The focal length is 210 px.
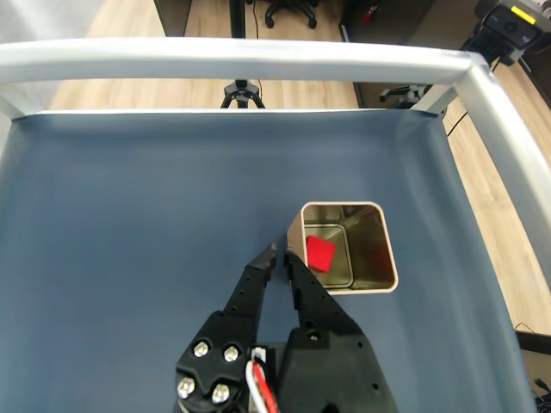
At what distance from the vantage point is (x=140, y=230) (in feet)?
0.851

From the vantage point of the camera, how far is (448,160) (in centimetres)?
31.9

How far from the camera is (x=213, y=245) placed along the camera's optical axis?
0.259 meters

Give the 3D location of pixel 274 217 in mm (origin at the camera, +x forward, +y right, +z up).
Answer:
(275, 6, -14)

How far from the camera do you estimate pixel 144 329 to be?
0.732ft

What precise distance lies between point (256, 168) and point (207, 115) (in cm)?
11.5

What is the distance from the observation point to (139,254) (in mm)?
250

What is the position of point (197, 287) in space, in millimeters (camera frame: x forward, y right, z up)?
(241, -82, -93)

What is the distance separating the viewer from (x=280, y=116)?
32.7cm

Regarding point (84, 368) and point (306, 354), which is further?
point (84, 368)

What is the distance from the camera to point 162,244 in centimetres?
25.6

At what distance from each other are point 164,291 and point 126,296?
40 millimetres

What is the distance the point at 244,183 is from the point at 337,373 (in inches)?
9.56

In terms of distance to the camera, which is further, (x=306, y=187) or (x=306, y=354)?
(x=306, y=187)

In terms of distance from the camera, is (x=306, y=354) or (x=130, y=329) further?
(x=130, y=329)

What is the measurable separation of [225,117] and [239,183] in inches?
4.41

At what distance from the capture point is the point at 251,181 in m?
0.291
